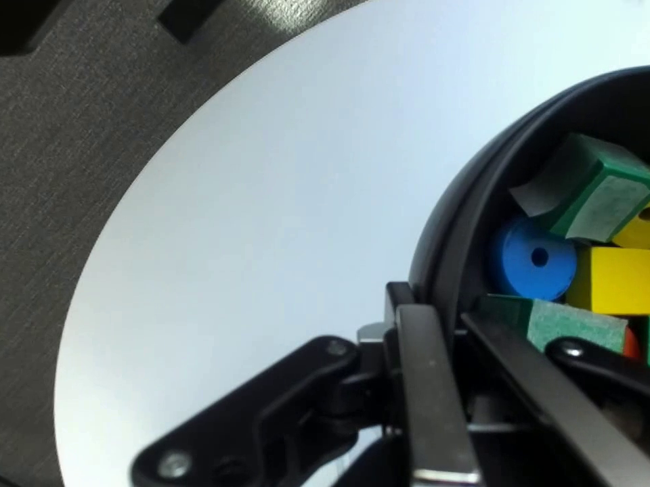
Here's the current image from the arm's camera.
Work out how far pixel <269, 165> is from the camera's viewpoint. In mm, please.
It's about 432 millimeters away.
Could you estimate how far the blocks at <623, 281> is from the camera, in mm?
That's 182 millimeters.
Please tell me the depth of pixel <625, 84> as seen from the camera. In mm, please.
It's about 163 millimeters away.
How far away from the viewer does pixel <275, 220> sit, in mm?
Pixel <275, 220> sits about 450 millimeters away.
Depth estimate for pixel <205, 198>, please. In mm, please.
Somewhere near 440 millimeters.
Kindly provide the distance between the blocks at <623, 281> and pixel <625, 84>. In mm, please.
Estimated: 70 millimeters.
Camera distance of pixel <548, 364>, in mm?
Its depth is about 106 millimeters.
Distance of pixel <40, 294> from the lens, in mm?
I'd say 1261 millimeters.
